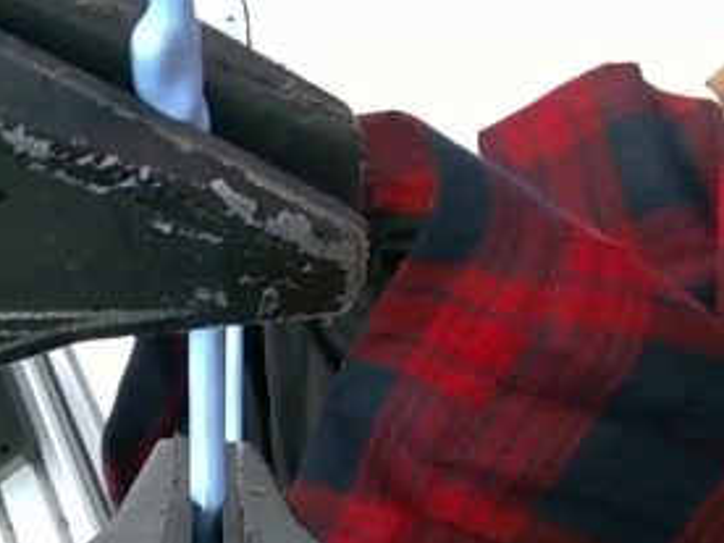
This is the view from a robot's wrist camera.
**Question:** distance camera the spot at (148, 297)
(Unit: cm)
**Answer:** Roughly 9.3 cm.

**Question:** Give the 3D distance separating the spot at (557, 460) and the skirt at (596, 407). (Unit: cm)
**Answer:** 1.7 cm

**Question:** Calculate the distance from the spot at (541, 59) to the spot at (347, 436). (Unit: cm)
**Answer:** Somewhere around 25.9 cm.

**Question:** how far away is the skirt at (596, 407) from the camera in this shot
(Unit: cm)
**Answer:** The depth is 27.7 cm.

